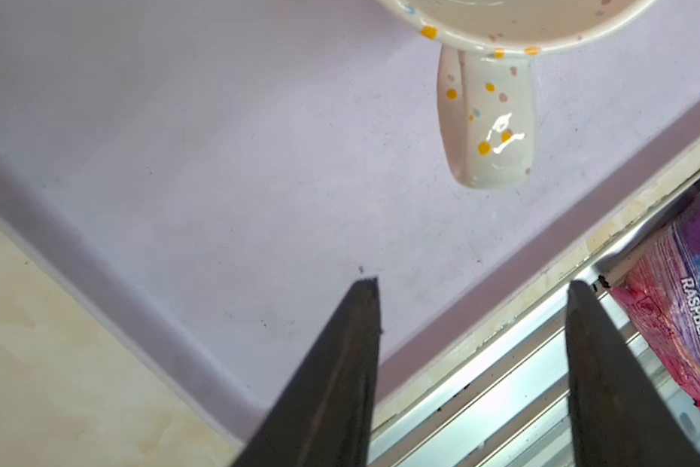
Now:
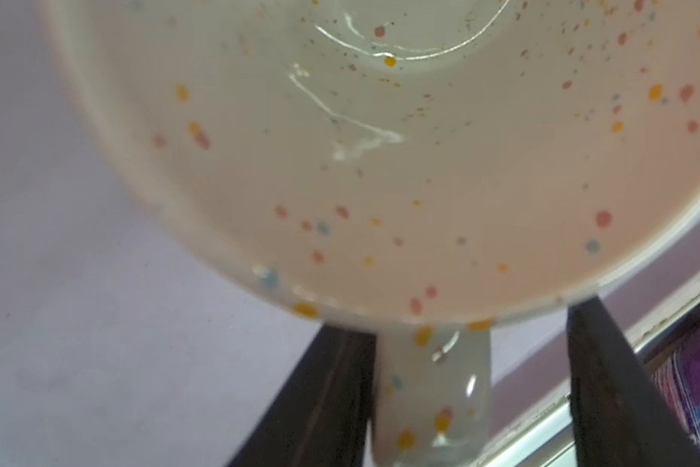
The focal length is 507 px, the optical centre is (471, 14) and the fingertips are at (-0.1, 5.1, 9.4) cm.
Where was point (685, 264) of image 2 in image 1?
[678, 140]
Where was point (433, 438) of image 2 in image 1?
[499, 145]
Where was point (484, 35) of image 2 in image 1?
out of view
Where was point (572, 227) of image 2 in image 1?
[586, 9]
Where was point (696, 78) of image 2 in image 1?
out of view
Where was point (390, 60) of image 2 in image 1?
out of view
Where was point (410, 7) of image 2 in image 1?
out of view
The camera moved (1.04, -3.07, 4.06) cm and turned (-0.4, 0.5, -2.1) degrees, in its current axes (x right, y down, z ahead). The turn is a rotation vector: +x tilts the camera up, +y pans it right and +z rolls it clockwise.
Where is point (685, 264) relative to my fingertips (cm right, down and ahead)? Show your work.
In image 1: (678, 140)
Lens distortion: small
With the camera's turn undone = (678, 140) rotated by (0.4, -0.5, 2.1) degrees = (668, 143)
Parallax in y = 143 - 264 = -121 px
Pixels from centre = 143 - 14 = 129 px
Depth = (focal length * move down - pixels from centre * move ahead) / parallax = (507 * (-3.07) - 129 * 4.06) / (-121) = (-1556.49 - 523.74) / (-121) = -2080.23 / (-121) = 17.2 cm
Right of the camera ≈ 7.3 cm
Down from the camera ≈ 7.9 cm
From the fingertips = (right, down, depth) - fingertips = (7.3, 7.9, 17.2) - (-0.1, 5.1, 9.4) = (7.4, 2.8, 7.8) cm
If I closed now, would that point be between the fingertips? no
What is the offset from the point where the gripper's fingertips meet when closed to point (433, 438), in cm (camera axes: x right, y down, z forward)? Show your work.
In image 1: (499, 145)
Lens distortion: small
With the camera's turn undone = (499, 145) rotated by (0.4, -0.5, 2.1) degrees = (490, 142)
Parallax in y = 142 - 438 = -296 px
Pixels from centre = 142 - 14 = 128 px
Depth = (focal length * move down - pixels from centre * move ahead) / parallax = (507 * (-3.07) - 128 * 4.06) / (-296) = (-1556.49 - 519.68) / (-296) = -2076.17 / (-296) = 7.0 cm
Right of the camera ≈ -0.5 cm
Down from the camera ≈ 5.5 cm
From the fingertips = (right, down, depth) - fingertips = (-0.5, 5.5, 7.0) - (-0.1, 5.1, 9.4) = (-0.4, 0.4, -2.4) cm
If I closed now, would that point be between the fingertips? yes
